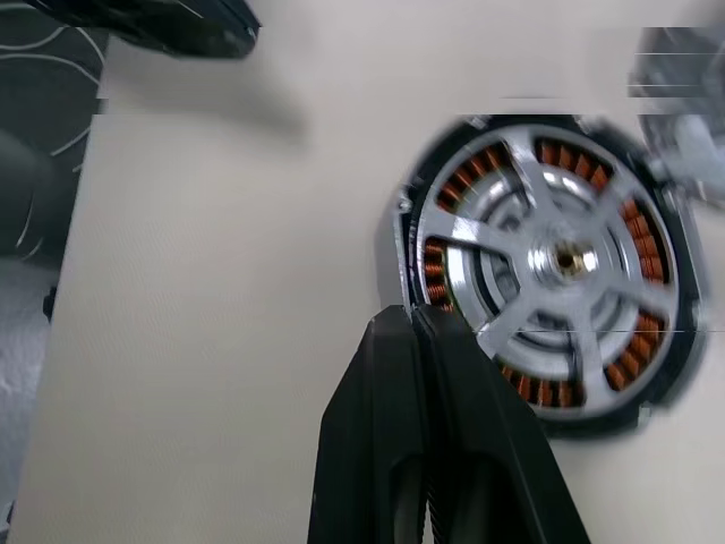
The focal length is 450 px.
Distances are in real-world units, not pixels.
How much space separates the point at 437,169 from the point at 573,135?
4.6 cm

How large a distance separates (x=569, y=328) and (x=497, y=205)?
0.131ft

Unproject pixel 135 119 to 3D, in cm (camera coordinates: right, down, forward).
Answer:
(-7.3, -5.0, 14.1)

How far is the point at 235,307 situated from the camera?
0.134 metres

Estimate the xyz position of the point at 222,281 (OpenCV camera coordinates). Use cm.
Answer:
(-4.2, 0.2, 13.6)

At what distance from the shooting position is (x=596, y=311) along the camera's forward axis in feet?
0.415

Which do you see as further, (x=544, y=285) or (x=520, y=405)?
(x=544, y=285)

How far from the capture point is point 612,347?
0.126 meters

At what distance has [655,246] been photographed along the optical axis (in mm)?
134

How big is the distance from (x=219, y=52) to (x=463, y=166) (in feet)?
0.256

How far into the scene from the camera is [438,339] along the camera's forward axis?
74mm

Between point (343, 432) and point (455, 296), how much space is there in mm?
69

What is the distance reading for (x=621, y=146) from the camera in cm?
14.2

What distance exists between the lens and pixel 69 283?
4.98 inches

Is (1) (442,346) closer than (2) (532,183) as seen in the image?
Yes

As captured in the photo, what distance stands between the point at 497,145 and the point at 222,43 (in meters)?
0.085

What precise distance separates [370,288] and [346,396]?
0.076 metres

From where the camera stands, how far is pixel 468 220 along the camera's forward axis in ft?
0.420

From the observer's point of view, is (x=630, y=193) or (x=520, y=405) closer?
(x=520, y=405)

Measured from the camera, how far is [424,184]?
5.19 inches

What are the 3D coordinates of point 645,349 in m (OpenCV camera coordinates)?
(0.081, 0.021, 0.127)
